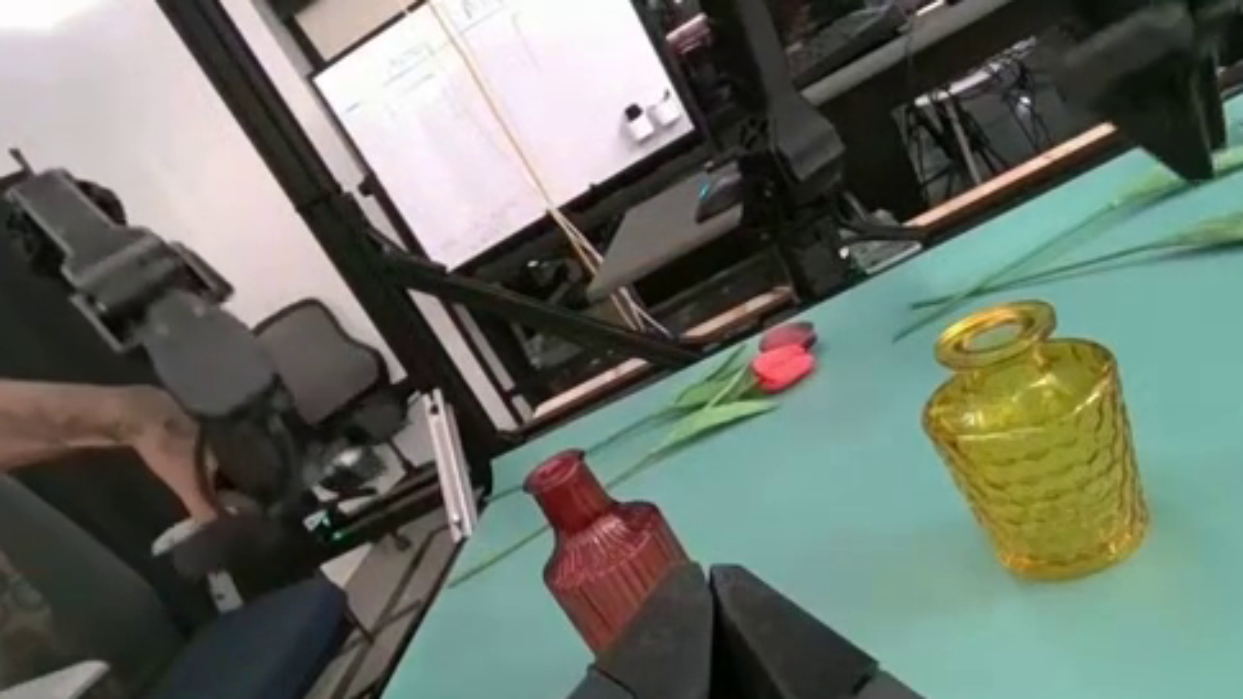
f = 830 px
### If things can only be pushed rightward in the camera's view, which of the yellow vase at (1026, 413) or the red vase at (616, 554) should be pushed to widen the gap between them?
the yellow vase

### If you numbered the red vase at (616, 554) and the yellow vase at (1026, 413) from right to left, which would get number 1: the yellow vase at (1026, 413) or the red vase at (616, 554)?
the yellow vase

### Trimming the picture strip by strip from its bottom, does the red vase at (616, 554) survive longer than the yellow vase at (1026, 413)?
no

